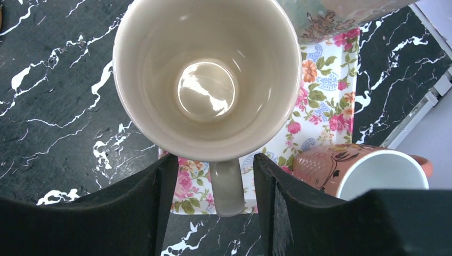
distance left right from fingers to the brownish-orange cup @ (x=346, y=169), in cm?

Right by 9.6 cm.

